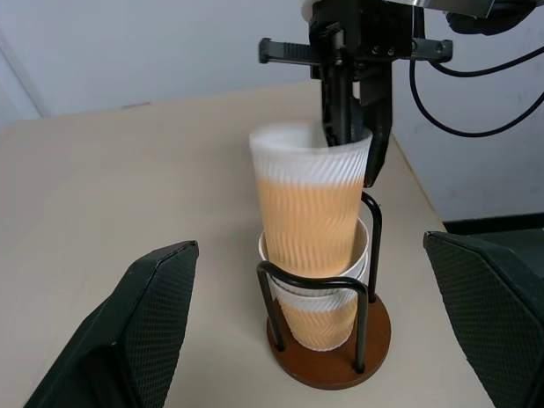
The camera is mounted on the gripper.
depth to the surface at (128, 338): 6.2 cm
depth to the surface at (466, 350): 8.2 cm
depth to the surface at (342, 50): 18.2 cm
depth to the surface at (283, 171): 17.9 cm
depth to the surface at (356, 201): 19.6 cm
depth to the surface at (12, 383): 28.6 cm
